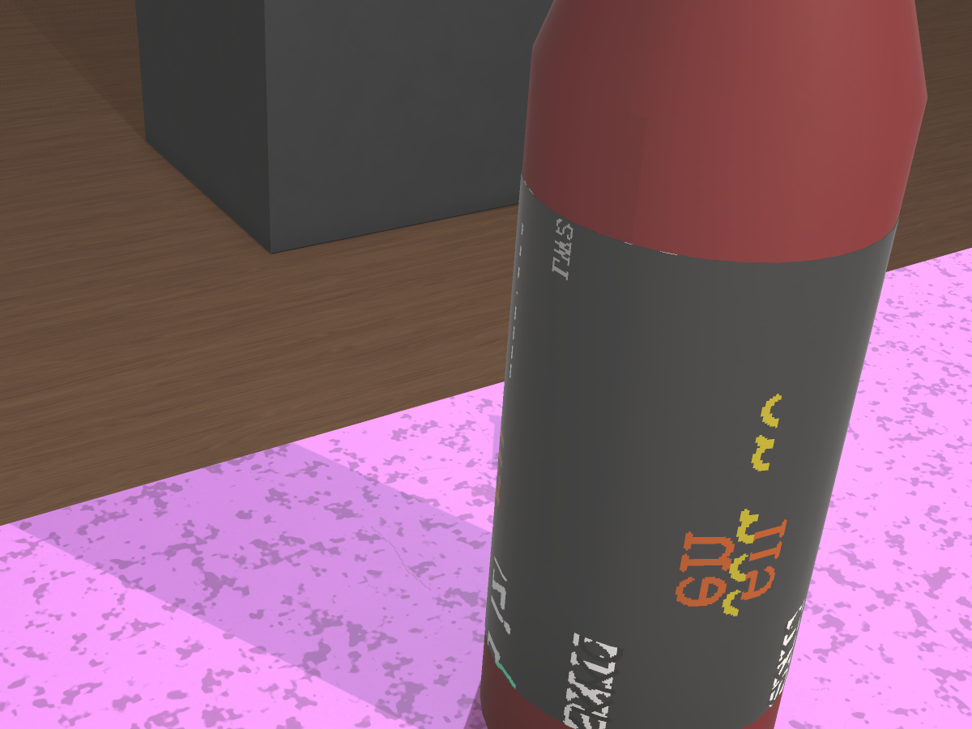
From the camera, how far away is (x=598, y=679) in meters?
0.176

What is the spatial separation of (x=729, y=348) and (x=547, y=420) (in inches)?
1.08

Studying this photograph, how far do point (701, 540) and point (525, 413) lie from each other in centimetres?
2.8

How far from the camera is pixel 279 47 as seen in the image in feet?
6.386

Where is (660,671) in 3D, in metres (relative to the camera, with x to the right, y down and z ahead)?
(0.024, 0.042, 0.173)

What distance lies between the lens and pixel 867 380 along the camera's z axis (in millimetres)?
307

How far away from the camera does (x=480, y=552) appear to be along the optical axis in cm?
24.0

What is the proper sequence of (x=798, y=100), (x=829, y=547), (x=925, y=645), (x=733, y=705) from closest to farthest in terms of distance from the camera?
(x=798, y=100) → (x=733, y=705) → (x=925, y=645) → (x=829, y=547)

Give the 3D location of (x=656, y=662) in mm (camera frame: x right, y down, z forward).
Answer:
(23, 41, 172)

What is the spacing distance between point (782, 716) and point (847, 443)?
0.294 ft

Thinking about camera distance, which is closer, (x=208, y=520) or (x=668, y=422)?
(x=668, y=422)

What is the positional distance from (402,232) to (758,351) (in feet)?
6.863

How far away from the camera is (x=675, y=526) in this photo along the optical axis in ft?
0.528

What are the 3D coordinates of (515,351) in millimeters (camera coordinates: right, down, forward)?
(4, -2, 169)

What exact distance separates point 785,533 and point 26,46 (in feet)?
10.378

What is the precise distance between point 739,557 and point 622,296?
0.041 m

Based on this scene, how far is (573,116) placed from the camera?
144 mm

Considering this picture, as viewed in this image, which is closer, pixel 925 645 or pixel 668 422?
pixel 668 422

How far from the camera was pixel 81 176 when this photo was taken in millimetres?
2351

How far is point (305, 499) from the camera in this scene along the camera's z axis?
0.251 m

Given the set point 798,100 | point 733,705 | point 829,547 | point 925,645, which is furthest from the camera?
point 829,547

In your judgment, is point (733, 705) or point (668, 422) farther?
point (733, 705)

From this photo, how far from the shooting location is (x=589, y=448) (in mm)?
160
